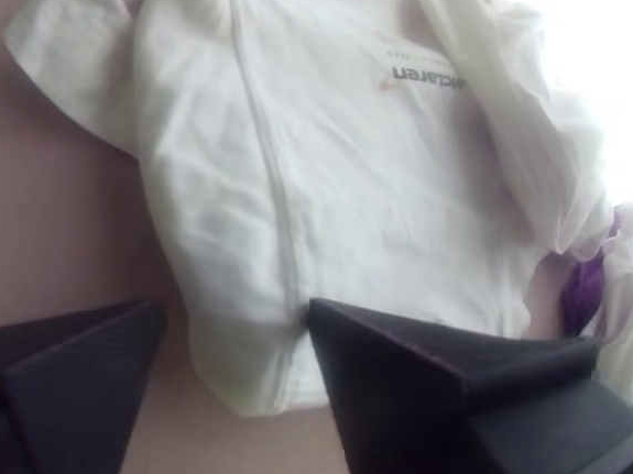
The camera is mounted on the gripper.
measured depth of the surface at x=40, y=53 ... 10.0cm
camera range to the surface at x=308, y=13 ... 14.6cm
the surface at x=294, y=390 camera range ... 11.2cm
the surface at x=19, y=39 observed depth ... 9.4cm
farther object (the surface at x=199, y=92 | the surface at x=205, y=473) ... the surface at x=205, y=473
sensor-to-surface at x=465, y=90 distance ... 20.2cm
